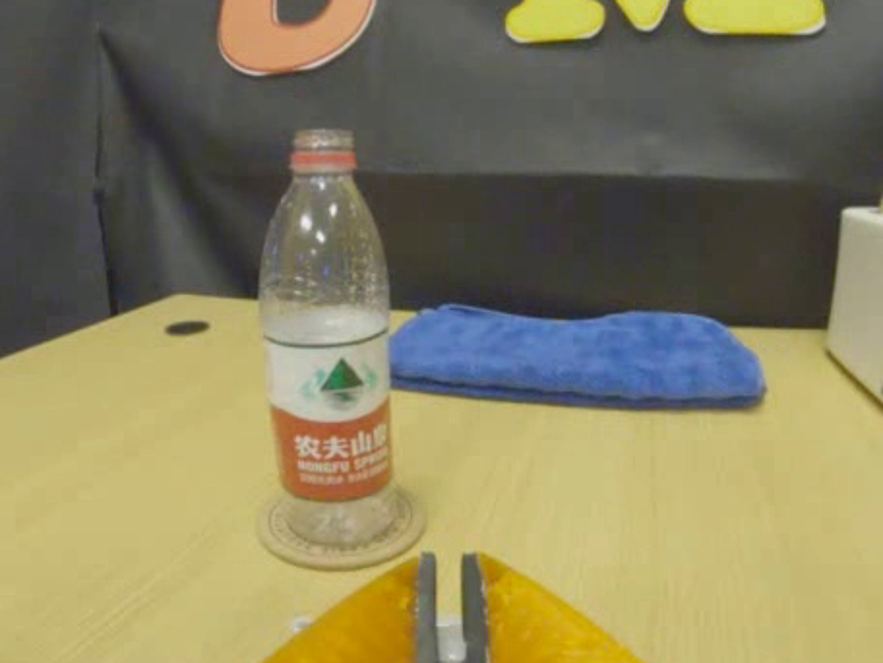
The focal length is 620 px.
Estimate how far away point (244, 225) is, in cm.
85.3
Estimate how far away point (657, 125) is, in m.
0.604
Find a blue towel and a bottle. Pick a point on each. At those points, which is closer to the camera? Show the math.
Blue towel: at (634, 359), depth ≈ 50.0 cm
Bottle: at (341, 508), depth ≈ 28.9 cm
Comparison: 28.9 < 50.0
Closer to the camera: bottle
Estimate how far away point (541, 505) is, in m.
0.332
